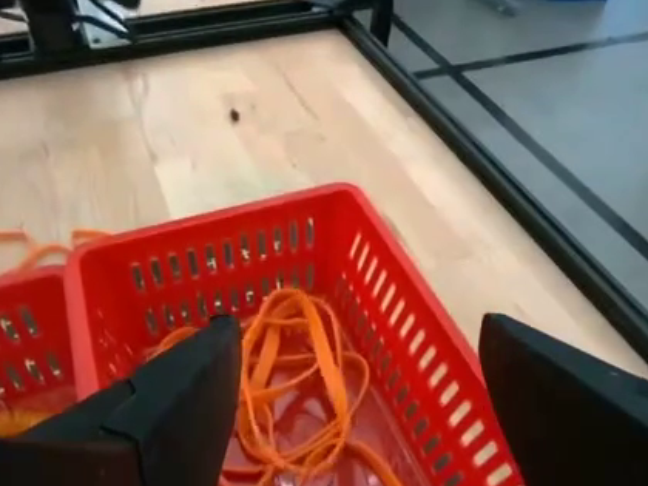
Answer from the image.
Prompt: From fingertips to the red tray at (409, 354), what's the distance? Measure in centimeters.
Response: 8.1 centimeters.

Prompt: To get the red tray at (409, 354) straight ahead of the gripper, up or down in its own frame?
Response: Down.

